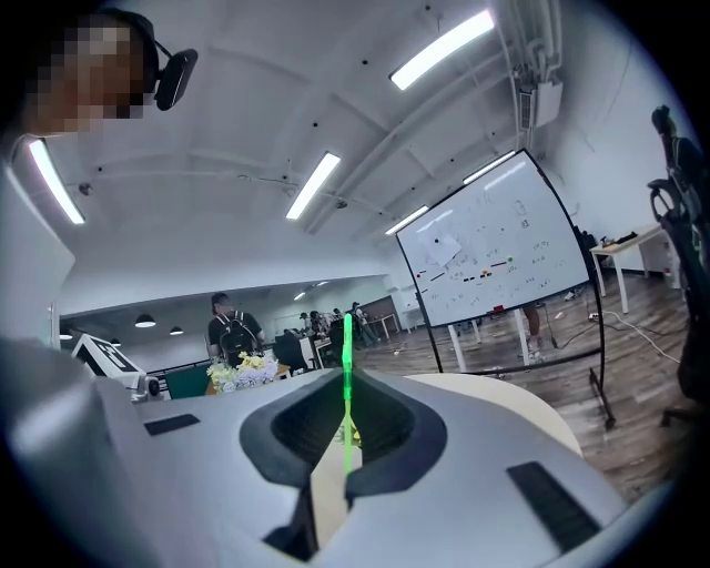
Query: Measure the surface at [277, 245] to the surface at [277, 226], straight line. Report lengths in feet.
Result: 1.5 ft
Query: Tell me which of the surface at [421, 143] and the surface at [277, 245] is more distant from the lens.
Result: The surface at [277, 245]
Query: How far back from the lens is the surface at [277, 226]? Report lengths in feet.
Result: 10.7 ft
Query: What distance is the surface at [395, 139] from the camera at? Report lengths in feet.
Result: 6.8 ft
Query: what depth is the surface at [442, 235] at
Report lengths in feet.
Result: 3.7 ft
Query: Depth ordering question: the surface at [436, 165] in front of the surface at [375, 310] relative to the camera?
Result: Yep
